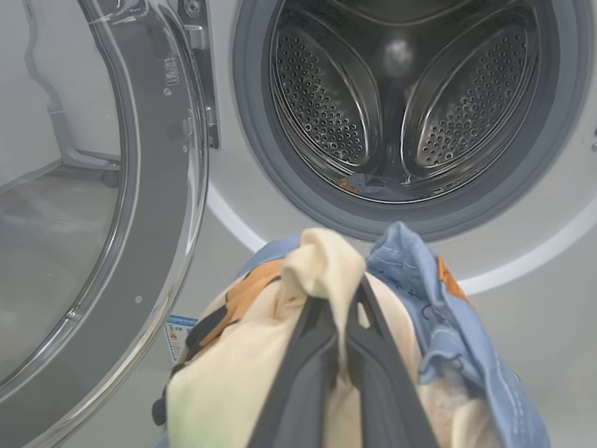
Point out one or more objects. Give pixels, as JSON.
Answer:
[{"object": "clothes", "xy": [306, 274]}]

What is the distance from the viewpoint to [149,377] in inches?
19.50

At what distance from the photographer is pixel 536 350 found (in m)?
0.414

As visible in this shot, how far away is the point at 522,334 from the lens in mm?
408

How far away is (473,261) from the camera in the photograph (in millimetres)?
400
